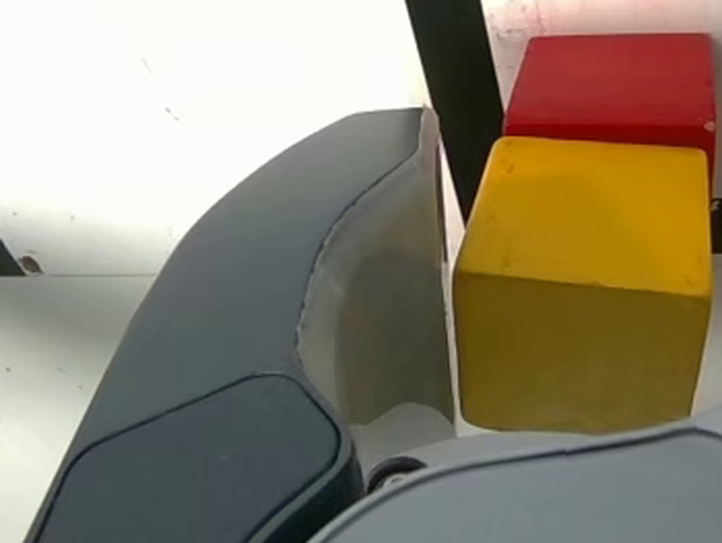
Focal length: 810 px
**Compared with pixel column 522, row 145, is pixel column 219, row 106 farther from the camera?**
Yes.

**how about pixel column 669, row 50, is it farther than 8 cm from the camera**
Yes.

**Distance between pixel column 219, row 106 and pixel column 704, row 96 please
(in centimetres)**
13.0

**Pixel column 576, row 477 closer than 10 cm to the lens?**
Yes.

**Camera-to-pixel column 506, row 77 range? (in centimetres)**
19.1

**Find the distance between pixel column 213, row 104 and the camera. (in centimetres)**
22.4

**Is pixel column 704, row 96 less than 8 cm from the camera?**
No.

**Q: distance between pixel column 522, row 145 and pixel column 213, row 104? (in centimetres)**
10.6

